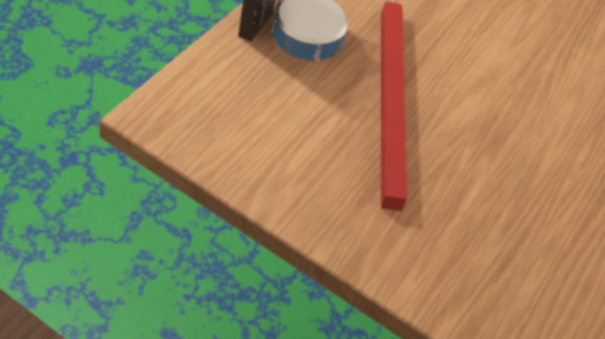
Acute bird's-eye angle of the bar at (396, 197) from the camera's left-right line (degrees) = 86
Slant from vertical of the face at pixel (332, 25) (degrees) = 89
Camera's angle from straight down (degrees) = 39
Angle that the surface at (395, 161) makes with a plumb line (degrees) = 90
